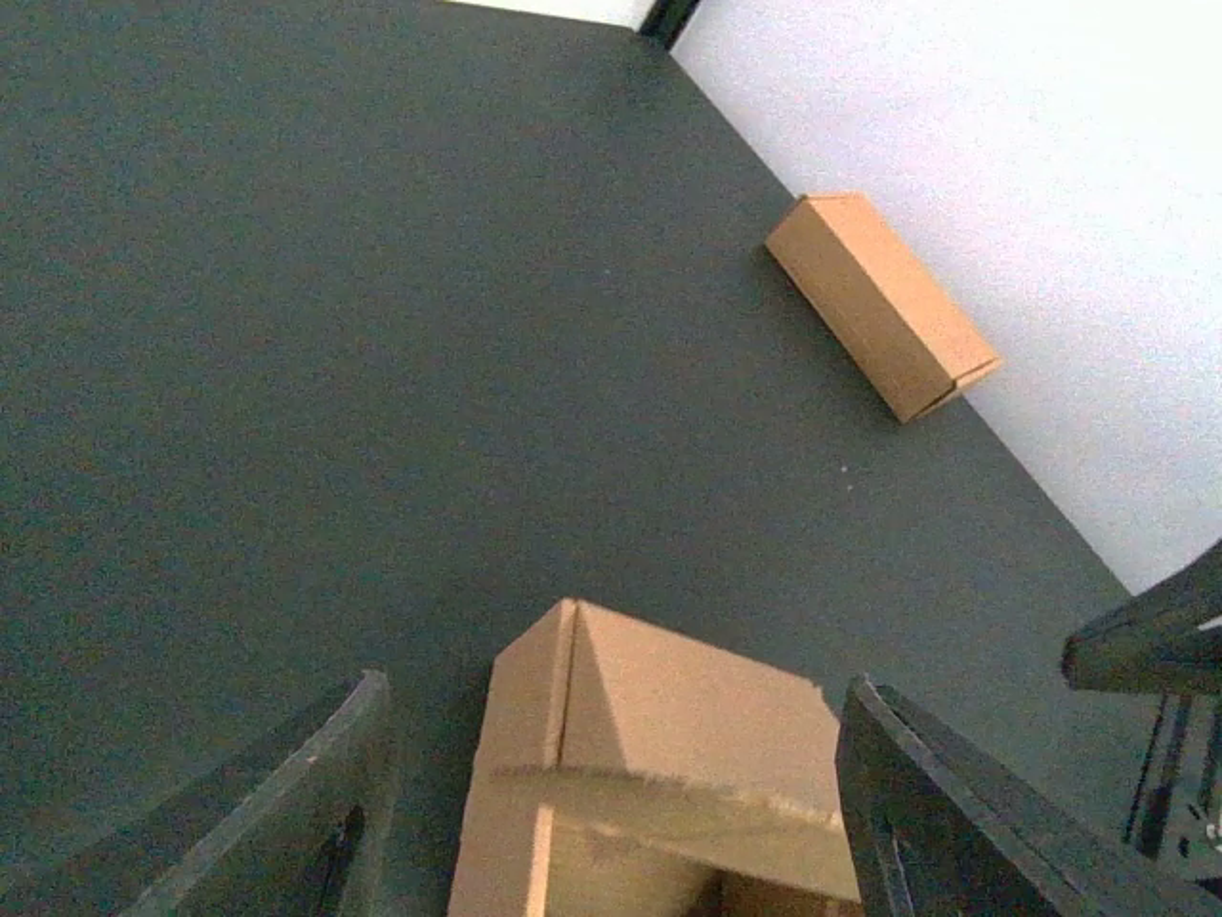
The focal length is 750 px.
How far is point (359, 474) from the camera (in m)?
0.308
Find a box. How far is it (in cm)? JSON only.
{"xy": [909, 339], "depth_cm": 53.9}
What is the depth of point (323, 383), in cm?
32.3
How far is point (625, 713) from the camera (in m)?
0.212
